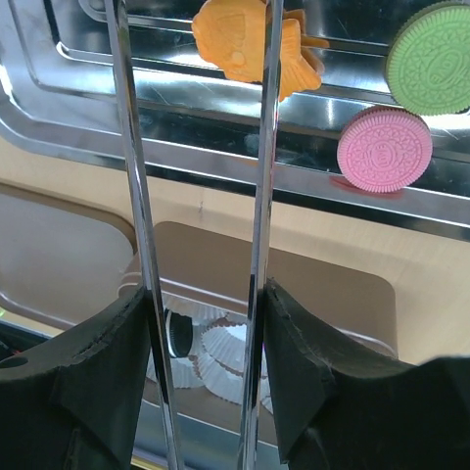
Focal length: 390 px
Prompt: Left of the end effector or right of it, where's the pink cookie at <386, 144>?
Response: Right

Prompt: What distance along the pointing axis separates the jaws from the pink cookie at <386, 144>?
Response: Roughly 7.4 centimetres

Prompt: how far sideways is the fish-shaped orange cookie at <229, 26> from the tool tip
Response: 0.9 centimetres to the right

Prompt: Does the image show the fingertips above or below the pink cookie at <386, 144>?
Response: Below

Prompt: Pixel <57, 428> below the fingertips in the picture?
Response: Yes

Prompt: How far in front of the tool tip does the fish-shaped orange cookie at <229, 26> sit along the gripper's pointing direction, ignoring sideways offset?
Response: Roughly 9.4 centimetres

